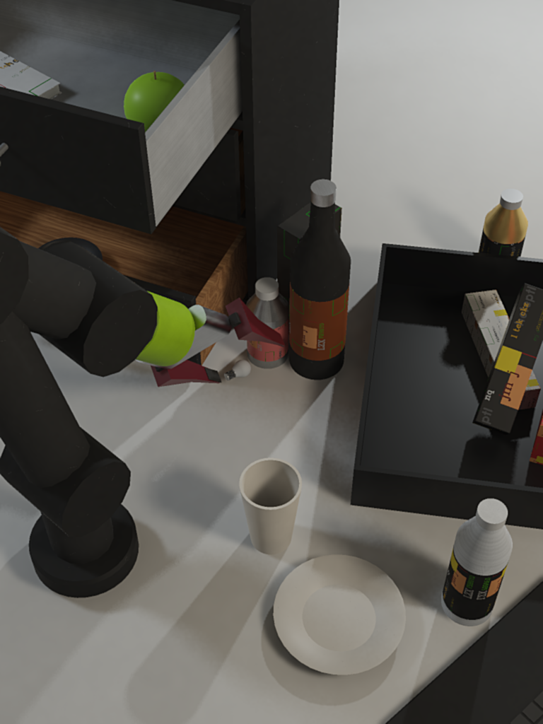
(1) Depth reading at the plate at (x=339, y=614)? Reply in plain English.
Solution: 1.17 m.
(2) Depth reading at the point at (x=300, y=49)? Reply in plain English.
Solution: 1.33 m.
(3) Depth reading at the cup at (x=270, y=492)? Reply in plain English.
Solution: 1.22 m.
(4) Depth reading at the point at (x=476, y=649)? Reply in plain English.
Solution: 1.13 m.
